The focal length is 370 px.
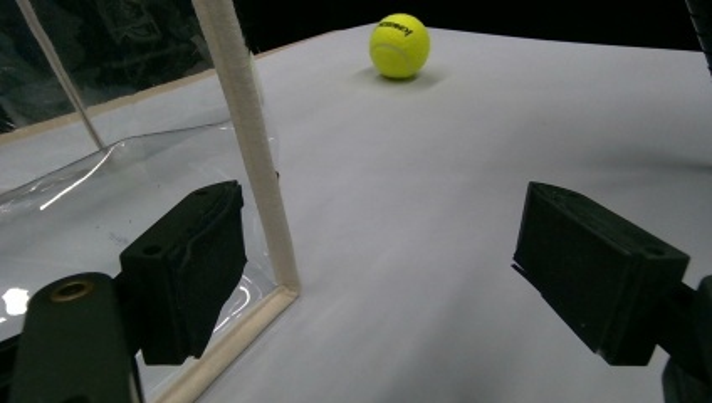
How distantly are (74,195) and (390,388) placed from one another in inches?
9.91

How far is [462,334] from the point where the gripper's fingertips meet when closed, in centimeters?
8.1

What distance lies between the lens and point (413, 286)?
0.180 metres

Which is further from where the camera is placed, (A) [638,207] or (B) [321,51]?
(B) [321,51]

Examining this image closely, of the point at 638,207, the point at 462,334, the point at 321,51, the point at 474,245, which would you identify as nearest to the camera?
the point at 462,334

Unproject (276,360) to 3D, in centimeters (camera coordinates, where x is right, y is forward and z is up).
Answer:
(-3.3, 15.2, -6.6)

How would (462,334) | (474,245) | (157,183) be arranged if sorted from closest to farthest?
(462,334) → (474,245) → (157,183)

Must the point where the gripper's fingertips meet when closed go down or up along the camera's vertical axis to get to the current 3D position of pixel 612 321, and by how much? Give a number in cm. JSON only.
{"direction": "down", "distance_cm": 2.2}

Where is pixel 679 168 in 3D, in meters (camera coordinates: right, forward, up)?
(0.227, 0.254, 0.023)

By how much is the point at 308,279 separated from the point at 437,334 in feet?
0.225

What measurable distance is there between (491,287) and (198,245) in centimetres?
14.5

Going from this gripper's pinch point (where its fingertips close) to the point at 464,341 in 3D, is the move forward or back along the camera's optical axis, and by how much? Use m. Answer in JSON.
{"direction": "forward", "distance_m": 0.044}

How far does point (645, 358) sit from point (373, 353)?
9.9cm

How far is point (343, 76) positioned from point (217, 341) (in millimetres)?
349

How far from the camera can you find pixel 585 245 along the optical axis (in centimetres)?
7.8

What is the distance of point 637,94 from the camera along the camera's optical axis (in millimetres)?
359

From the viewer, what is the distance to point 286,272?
167 mm

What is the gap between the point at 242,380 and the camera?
14.6 centimetres

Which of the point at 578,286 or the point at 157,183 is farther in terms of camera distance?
the point at 157,183

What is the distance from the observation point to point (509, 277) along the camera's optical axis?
0.598 feet

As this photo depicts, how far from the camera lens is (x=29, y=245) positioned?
21.5cm

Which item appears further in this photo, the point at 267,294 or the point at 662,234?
the point at 662,234

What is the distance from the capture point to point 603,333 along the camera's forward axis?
75 mm

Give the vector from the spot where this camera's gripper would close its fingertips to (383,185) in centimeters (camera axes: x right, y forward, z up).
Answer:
(0.9, 13.8, 1.3)

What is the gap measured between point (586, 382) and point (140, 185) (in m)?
0.285

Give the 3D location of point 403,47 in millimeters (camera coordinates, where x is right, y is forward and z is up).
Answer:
(49, 375, 159)

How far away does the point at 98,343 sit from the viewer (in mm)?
55
